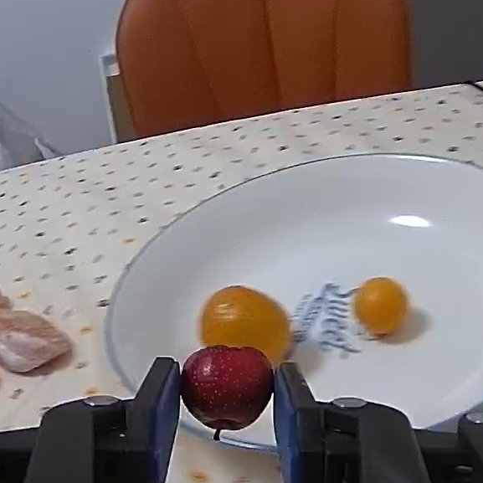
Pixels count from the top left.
**A crop window starts centred on the image; to bring it closer to the smaller orange fruit @ (382, 305), should it slide left or right?**
right

**If a depth cutoff kept only the closer of the smaller orange fruit @ (382, 305) and the small red fruit @ (227, 382), would the smaller orange fruit @ (382, 305) be kept?**
no

**If you stood in front of the camera looking at it, would the smaller orange fruit @ (382, 305) be on your right?**
no

